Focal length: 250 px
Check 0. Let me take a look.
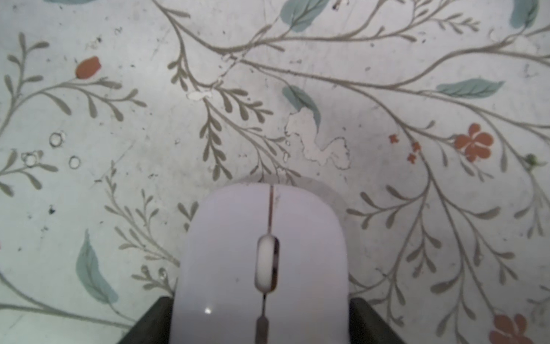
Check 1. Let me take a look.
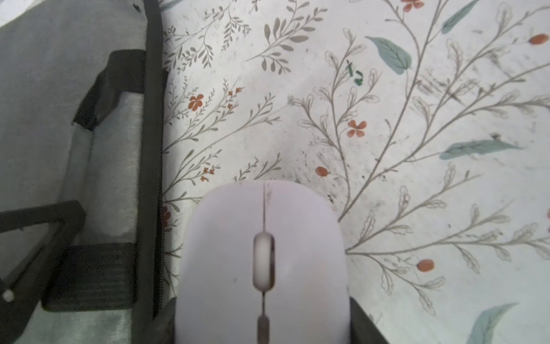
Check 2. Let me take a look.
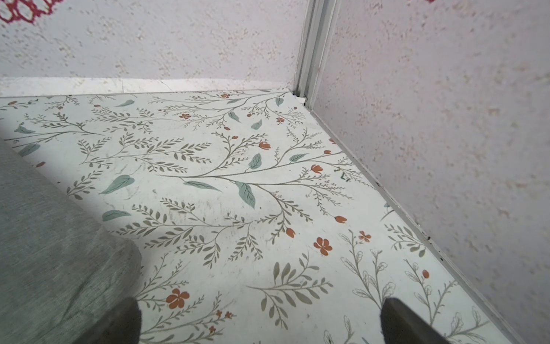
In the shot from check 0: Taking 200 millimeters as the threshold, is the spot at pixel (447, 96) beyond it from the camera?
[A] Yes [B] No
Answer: [B] No
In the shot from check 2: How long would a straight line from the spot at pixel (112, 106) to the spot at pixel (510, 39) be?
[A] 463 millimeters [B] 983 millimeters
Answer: [A] 463 millimeters
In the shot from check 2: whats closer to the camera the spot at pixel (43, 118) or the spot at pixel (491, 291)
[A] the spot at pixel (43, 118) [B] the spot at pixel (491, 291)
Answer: [B] the spot at pixel (491, 291)
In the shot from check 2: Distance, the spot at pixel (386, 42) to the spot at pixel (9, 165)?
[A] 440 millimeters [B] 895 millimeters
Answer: [A] 440 millimeters
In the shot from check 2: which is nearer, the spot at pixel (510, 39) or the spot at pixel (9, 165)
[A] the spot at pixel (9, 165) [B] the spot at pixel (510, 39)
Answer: [A] the spot at pixel (9, 165)
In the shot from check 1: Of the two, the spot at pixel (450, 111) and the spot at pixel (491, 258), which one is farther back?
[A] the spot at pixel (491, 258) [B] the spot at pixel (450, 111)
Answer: [B] the spot at pixel (450, 111)
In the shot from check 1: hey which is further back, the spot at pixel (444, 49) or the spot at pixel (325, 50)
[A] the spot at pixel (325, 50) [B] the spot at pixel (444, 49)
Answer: [A] the spot at pixel (325, 50)
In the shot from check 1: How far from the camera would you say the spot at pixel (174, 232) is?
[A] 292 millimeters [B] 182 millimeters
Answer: [B] 182 millimeters
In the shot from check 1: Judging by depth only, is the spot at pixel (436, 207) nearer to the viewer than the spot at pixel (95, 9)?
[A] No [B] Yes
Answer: [B] Yes
